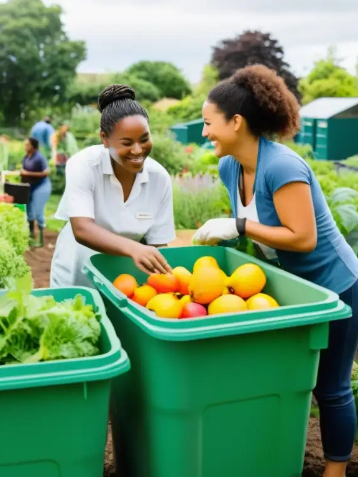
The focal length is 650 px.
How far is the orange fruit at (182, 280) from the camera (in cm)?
264.5
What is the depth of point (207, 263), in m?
2.787
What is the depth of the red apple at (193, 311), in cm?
241.8
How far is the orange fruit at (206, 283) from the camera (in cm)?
248.4
